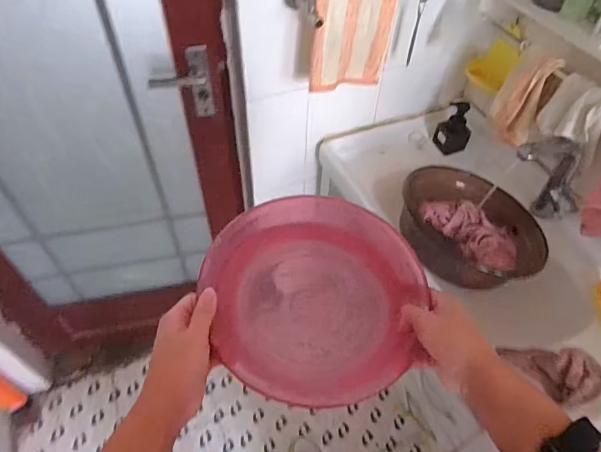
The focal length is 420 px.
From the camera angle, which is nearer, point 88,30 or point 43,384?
point 88,30

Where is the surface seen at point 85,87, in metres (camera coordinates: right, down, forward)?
(-0.406, -0.262, 0.801)

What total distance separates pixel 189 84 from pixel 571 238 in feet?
2.662

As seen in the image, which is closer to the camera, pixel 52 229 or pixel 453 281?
pixel 453 281

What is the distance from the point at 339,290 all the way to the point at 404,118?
2.301 ft

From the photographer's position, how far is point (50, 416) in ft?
4.317

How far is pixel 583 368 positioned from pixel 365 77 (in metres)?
0.663

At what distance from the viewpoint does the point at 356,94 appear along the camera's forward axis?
3.339 ft

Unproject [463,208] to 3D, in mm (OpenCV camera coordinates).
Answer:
(369, -40, 960)

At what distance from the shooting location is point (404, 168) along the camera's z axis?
111.7 cm

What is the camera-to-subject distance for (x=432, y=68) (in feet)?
3.301

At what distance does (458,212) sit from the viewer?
0.956 metres

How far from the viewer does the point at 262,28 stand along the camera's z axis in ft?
2.646

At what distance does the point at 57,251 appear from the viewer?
43.41 inches

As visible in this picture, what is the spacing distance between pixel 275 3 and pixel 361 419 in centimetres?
117.6

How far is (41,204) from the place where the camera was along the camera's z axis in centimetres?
97.6

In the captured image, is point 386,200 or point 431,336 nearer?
point 431,336

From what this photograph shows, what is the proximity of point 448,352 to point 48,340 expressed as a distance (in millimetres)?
1313

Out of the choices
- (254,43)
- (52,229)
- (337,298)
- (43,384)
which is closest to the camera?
(337,298)

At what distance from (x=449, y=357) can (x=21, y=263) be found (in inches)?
42.39

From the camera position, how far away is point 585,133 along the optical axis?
0.776 metres

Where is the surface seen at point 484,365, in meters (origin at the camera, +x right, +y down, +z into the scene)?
(0.170, 0.129, 0.392)

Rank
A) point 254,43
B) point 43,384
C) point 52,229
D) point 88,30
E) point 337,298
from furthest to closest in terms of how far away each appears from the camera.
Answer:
point 43,384, point 52,229, point 254,43, point 88,30, point 337,298
